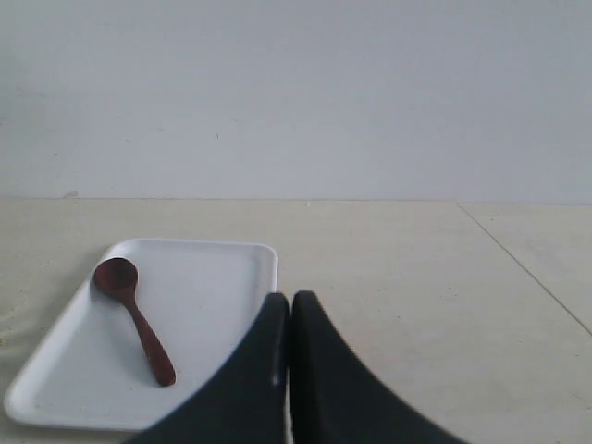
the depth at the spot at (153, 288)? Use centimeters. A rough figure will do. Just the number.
48
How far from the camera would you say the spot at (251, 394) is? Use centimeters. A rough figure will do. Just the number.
7
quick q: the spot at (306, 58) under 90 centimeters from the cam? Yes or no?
Yes.
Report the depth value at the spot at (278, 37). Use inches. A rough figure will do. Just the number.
23
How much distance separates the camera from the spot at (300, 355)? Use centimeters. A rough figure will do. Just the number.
9
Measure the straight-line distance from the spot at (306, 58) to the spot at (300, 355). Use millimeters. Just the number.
559
